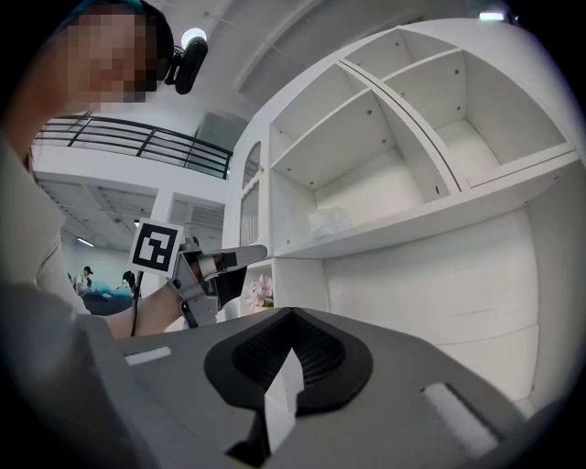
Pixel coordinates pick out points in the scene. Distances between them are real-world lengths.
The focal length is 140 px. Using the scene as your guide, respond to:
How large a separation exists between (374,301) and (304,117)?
2.696ft

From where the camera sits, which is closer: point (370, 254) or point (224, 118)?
point (370, 254)

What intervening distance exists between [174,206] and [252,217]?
2.425 m

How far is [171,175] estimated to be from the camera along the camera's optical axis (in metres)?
1.565

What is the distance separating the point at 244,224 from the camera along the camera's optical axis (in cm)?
56.8

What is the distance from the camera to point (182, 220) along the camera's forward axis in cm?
246.0

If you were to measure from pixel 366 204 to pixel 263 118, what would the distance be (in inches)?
75.69

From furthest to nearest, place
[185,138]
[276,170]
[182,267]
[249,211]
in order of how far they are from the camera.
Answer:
[185,138], [249,211], [276,170], [182,267]

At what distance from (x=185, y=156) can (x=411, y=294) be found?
3.444 meters

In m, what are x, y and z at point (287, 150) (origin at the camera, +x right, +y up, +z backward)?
(-0.019, 0.276, -0.414)

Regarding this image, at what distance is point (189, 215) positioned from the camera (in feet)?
7.706

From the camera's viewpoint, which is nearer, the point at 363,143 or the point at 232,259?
the point at 232,259

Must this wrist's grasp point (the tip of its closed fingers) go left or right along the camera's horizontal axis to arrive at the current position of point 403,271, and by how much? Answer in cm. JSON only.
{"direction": "right", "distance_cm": 32.2}

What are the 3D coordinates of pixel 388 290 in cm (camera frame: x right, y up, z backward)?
(28.5, -16.8, -35.1)

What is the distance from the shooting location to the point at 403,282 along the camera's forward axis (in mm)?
325

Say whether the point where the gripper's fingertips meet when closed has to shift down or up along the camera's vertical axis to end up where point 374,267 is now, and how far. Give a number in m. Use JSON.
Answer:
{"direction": "down", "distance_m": 0.052}

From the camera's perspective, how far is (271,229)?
0.409m

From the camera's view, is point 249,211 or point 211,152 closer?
point 249,211

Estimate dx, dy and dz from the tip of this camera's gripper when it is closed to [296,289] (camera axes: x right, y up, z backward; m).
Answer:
(0.015, -0.116, -0.301)

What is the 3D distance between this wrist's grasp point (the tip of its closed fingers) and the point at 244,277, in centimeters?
15.7

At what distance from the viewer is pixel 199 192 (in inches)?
71.71

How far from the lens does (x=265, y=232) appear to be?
410mm

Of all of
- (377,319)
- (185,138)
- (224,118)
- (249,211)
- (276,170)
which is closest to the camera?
(377,319)

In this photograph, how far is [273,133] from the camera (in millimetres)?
559

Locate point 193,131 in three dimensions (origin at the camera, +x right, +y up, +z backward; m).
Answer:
(-2.183, 2.259, -2.210)

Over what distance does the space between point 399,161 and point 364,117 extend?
194mm

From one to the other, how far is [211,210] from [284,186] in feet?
7.656
